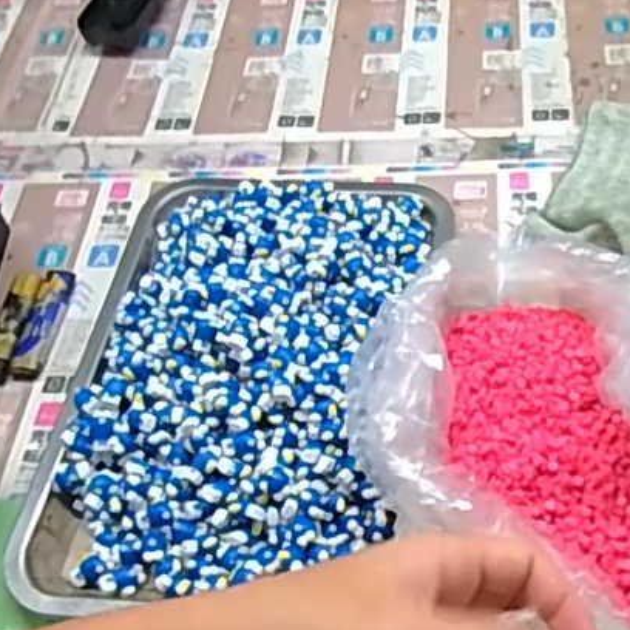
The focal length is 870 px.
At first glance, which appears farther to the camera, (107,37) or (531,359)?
(107,37)

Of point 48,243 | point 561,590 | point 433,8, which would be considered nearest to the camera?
point 561,590

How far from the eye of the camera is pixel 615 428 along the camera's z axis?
44.5cm

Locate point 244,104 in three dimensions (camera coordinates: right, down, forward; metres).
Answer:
(-0.053, -0.165, 0.714)

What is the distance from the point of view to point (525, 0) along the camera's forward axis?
0.735 metres

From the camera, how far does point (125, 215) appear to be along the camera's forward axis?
25.92 inches

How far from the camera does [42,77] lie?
776mm

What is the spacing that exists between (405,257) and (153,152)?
24.3cm

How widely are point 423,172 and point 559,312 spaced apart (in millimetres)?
166

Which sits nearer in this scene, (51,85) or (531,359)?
(531,359)

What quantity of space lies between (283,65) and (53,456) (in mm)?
380

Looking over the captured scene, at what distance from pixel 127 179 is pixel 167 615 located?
1.499 feet

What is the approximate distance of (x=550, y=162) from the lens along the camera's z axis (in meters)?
0.611

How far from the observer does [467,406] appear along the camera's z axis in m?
0.467

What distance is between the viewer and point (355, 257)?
1.780 ft

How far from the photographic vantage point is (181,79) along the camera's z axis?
2.454 ft

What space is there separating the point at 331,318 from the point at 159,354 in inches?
3.91

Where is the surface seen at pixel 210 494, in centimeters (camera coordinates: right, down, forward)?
(-5.3, 9.4, 45.8)

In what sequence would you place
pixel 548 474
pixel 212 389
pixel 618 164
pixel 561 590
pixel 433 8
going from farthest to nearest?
pixel 433 8 > pixel 618 164 > pixel 212 389 > pixel 548 474 > pixel 561 590

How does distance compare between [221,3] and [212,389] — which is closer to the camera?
[212,389]

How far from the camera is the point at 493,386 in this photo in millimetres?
469

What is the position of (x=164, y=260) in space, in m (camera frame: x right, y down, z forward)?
(-0.096, -0.034, 0.585)

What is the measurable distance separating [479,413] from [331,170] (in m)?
0.248
